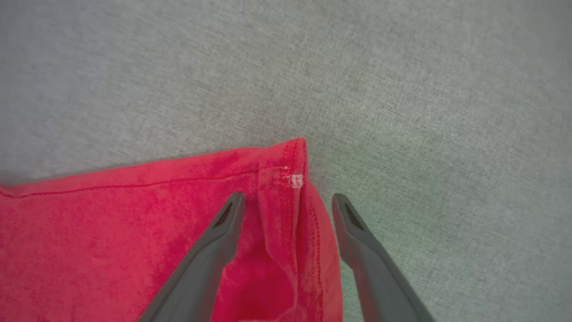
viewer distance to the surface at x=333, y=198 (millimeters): 104
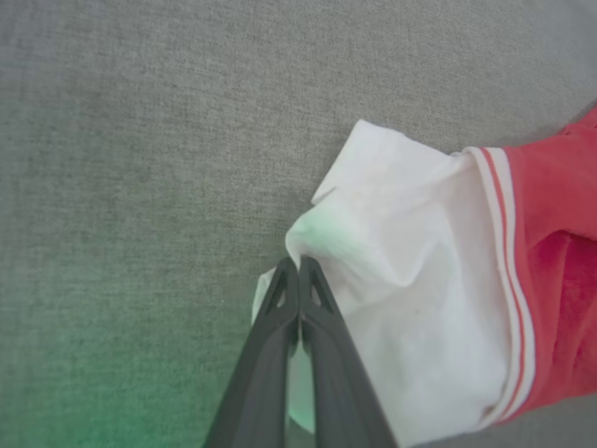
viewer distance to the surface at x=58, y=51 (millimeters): 93
